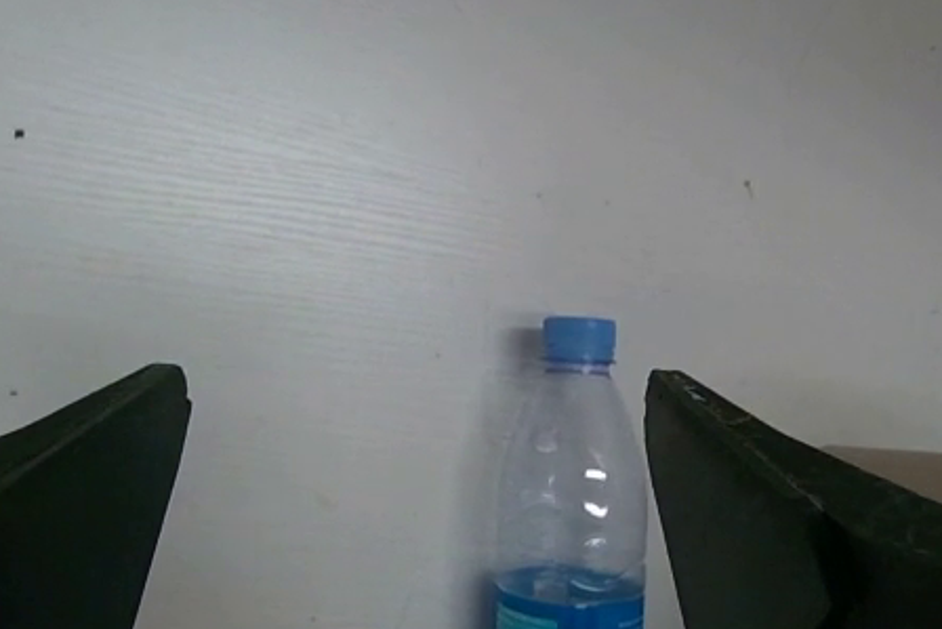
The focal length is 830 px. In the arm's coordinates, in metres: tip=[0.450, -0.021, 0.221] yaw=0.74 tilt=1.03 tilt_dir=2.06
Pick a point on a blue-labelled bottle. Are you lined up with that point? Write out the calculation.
Blue-labelled bottle: at (575, 480)
Going straight down, the gripper lands at: (239, 377)
Offset right in the picture: about 0.131 m
Offset up in the picture: about -0.043 m
Picture right, in the arm's axes = (cos(yaw), sin(yaw)) = (cos(0.74), sin(0.74)) = (0.738, 0.674)
Picture up, in the arm's axes = (-sin(yaw), cos(yaw)) = (-0.674, 0.738)
Move = offset right * picture right + offset up * picture up = 0.131 * (0.738, 0.674) + (-0.043) * (-0.674, 0.738) = (0.126, 0.057) m
Target = tip + move = (0.450, -0.021) + (0.126, 0.057) = (0.576, 0.036) m
Length of the move = sqrt(0.126^2 + 0.057^2) = 0.138 m
Lined up (within 0.02 m)? 0.138 >= 0.02, so no
